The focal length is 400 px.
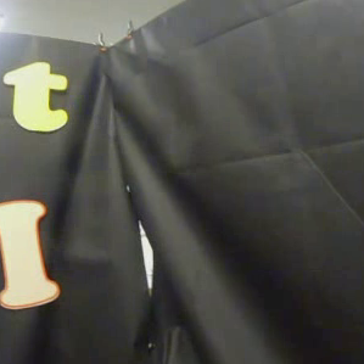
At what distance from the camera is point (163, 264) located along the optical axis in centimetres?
94.7

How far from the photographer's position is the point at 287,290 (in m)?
0.686

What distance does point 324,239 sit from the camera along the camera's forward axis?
2.110 feet

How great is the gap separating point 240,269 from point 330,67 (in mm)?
499

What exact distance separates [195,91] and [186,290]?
21.33 inches

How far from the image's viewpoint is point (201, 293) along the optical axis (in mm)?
846

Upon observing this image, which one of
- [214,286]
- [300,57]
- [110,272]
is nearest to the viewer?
[300,57]

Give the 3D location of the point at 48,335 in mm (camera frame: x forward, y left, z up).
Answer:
(882, 349, -445)

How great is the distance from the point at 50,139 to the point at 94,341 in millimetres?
654

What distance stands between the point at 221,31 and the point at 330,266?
65.2 centimetres

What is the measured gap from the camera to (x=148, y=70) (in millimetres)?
1089

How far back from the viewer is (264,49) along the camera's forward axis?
0.781m

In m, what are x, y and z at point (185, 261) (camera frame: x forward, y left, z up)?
(0.898, -0.010, -0.213)

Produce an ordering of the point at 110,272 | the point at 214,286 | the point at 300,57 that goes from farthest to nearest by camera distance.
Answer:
1. the point at 110,272
2. the point at 214,286
3. the point at 300,57

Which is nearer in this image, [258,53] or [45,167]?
[258,53]

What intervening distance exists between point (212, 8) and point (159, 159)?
1.582ft

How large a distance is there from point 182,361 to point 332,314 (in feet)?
1.574

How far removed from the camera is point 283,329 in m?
0.688

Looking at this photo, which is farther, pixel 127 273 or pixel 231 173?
pixel 127 273

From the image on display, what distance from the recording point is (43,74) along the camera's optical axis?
3.642 ft

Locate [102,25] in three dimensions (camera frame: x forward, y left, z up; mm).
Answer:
(1377, 287, 709)

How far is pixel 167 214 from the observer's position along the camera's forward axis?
967 mm

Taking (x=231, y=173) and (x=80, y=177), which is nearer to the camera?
(x=231, y=173)
